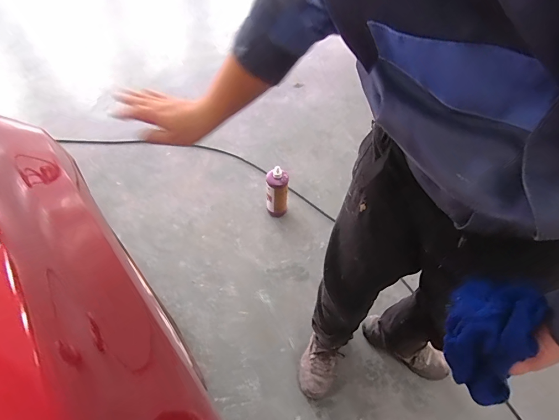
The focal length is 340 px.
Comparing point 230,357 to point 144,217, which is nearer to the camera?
point 230,357

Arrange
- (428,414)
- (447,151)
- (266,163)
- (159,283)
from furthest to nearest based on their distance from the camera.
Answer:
(266,163) → (159,283) → (428,414) → (447,151)

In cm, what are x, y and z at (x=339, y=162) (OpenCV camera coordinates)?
(27.5, -21.5, 154.3)

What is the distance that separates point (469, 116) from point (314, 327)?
812mm

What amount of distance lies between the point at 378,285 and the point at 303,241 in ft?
1.879

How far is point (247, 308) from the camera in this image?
1.155 metres

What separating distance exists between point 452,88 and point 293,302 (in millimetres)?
1001

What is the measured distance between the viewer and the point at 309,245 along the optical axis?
1.281 metres

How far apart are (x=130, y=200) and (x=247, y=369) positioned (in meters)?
0.843

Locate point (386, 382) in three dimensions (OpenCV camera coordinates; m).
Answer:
(0.325, 0.524, 1.032)

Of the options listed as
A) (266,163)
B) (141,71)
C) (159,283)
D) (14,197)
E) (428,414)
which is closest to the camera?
(14,197)

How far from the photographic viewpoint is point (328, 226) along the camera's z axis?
1.332 m

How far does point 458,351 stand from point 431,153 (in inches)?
12.46

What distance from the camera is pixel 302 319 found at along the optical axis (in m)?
1.134

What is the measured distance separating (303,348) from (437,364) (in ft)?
1.318

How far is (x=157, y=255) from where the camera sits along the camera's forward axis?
1.255m

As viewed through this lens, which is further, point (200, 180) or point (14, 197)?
point (200, 180)

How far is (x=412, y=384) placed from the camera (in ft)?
3.365

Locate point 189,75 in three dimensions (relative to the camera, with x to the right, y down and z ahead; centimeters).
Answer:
(-51.3, -76.3, 192.8)

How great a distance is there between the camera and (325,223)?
1.339 m

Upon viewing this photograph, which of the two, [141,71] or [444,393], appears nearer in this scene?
[444,393]

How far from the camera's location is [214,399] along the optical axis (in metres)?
0.988

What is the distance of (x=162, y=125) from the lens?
0.517 m
